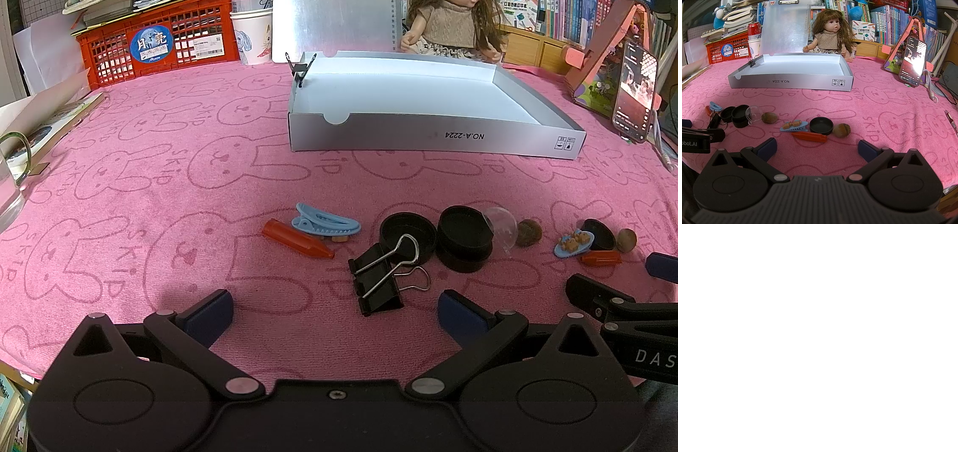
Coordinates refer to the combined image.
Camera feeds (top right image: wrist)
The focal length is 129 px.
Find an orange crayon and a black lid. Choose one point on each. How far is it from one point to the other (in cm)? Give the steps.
Orange crayon: at (809, 137), depth ≈ 16.0 cm
Black lid: at (821, 128), depth ≈ 17.8 cm
Gap across the image ≈ 1.8 cm
Depth gap = 17.8 − 16.0 = 1.8 cm
Total distance = √(gap across the image² + depth gap²) = √(1.8² + 1.8²) = 2.5 cm
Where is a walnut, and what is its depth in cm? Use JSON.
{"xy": [841, 130], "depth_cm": 16.1}
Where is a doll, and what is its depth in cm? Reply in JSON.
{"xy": [831, 37], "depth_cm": 46.9}
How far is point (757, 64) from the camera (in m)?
0.397
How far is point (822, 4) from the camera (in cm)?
48.7
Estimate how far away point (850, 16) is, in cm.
47.4
